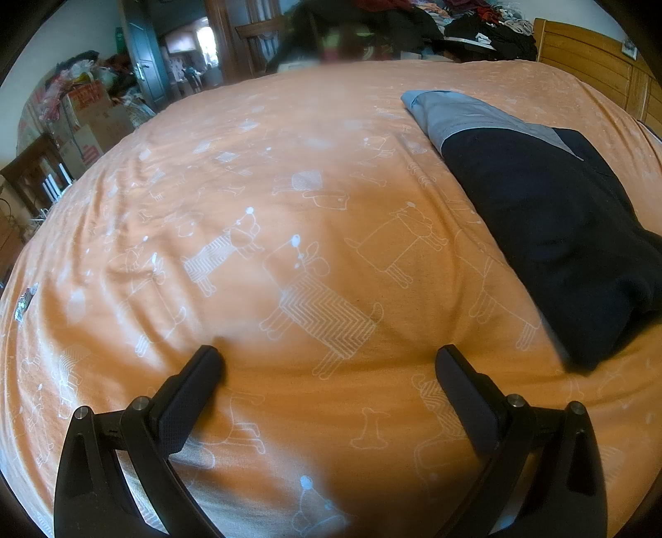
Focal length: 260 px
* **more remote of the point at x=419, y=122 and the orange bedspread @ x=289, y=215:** the point at x=419, y=122
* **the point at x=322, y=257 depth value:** 12.4 centimeters
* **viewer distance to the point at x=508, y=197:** 12.9 centimeters
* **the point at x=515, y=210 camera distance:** 12.2 centimeters
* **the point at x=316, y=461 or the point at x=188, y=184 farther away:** the point at x=188, y=184
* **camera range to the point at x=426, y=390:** 8.6 centimeters
